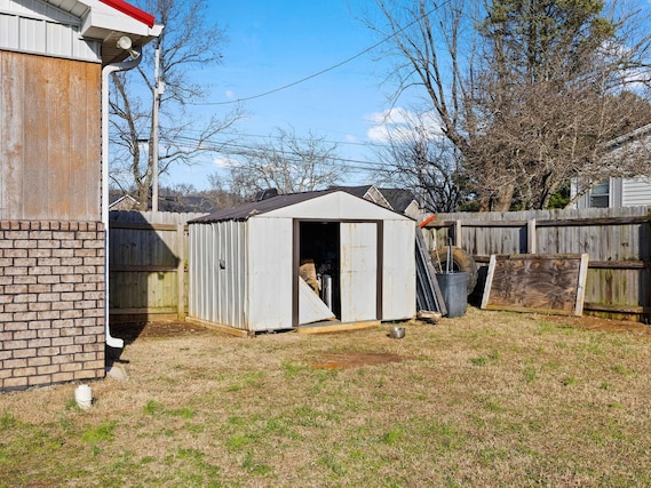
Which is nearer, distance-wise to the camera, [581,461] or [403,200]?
[581,461]

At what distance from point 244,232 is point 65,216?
3.35m

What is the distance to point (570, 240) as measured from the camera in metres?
10.9

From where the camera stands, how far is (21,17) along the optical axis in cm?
587

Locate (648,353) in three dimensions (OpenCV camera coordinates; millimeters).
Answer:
(3916, 1333, 7502)

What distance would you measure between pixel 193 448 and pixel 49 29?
420 cm

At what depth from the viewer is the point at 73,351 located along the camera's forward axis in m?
6.02

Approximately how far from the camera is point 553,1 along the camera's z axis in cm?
1815

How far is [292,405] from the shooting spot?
17.8 ft

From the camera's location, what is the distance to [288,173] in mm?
32145

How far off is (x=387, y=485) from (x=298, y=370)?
314 centimetres

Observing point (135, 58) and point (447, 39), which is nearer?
point (135, 58)

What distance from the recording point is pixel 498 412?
203 inches

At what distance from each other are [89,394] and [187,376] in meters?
1.39

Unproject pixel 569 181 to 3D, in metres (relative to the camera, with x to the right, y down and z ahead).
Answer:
(5.87, -1.52, 14.93)

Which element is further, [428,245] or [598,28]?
[598,28]

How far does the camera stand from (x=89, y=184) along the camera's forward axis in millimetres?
6188

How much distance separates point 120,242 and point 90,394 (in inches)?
227

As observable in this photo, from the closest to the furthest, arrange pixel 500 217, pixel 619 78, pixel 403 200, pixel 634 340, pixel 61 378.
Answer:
pixel 61 378 → pixel 634 340 → pixel 500 217 → pixel 619 78 → pixel 403 200

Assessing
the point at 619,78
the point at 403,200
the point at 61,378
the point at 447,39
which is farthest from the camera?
the point at 403,200

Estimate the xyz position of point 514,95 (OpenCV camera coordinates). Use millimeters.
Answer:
(4668, -3677, 15358)

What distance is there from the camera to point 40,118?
5.98m

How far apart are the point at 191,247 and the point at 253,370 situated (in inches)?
181
